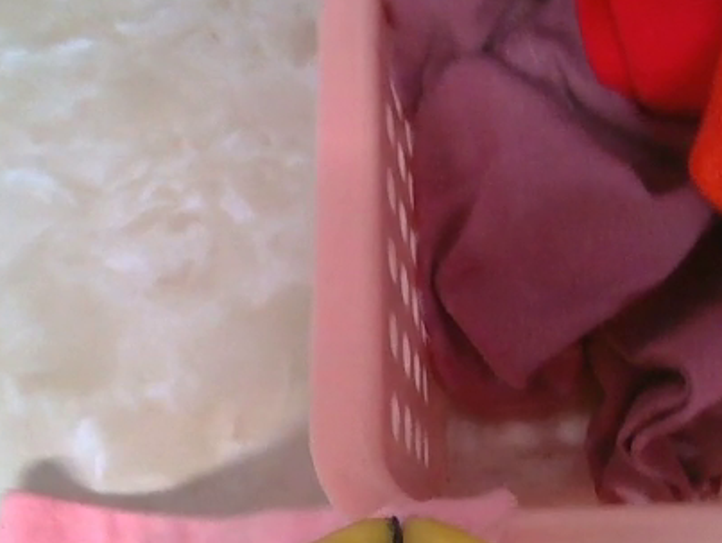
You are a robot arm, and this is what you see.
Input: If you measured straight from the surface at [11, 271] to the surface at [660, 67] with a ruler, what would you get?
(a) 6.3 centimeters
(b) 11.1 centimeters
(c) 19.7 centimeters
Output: c
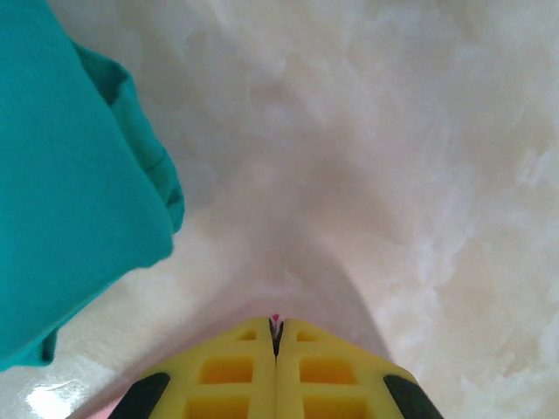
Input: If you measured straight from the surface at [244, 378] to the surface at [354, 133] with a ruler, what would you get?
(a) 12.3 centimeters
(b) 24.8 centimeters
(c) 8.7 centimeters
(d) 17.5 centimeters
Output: c
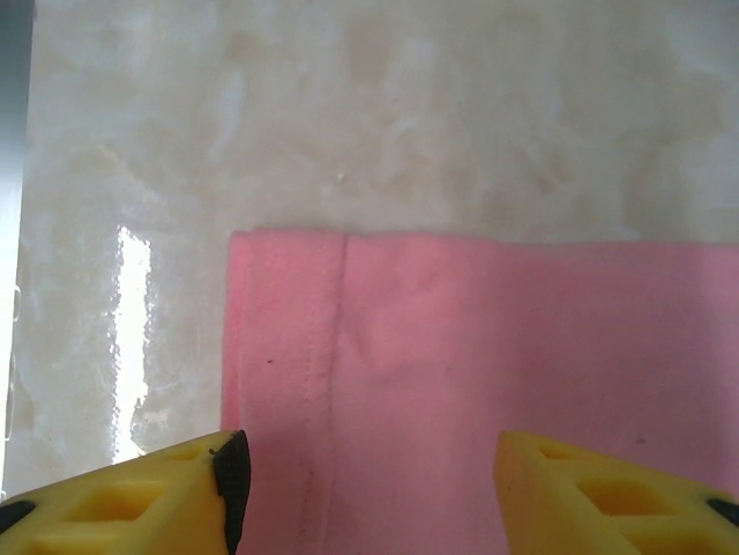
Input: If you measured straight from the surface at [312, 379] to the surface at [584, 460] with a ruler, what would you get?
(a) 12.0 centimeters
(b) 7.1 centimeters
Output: b
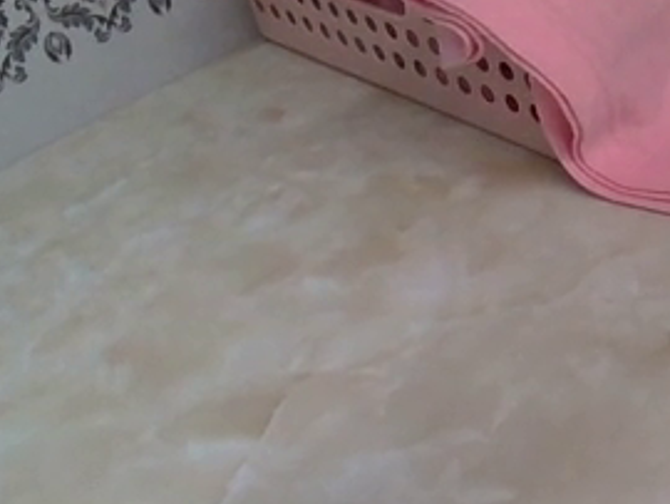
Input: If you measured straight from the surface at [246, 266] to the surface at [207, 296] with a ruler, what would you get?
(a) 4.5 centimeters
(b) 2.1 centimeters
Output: b
